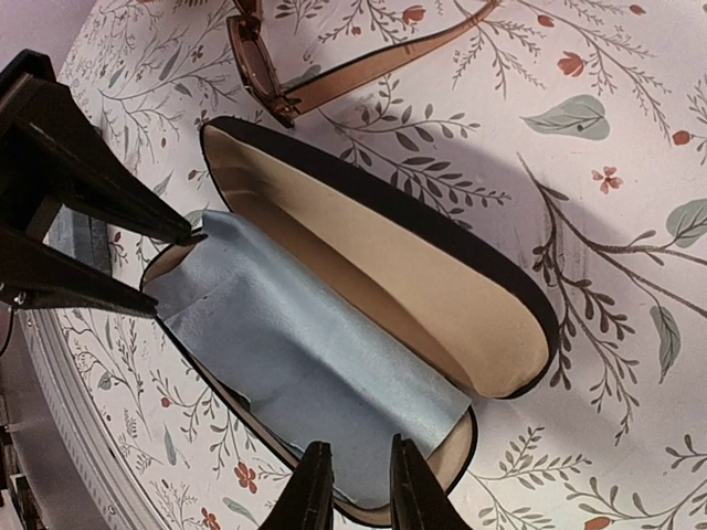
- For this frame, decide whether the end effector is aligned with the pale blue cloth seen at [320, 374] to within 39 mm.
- yes
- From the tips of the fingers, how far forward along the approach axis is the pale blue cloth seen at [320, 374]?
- 4.4 cm
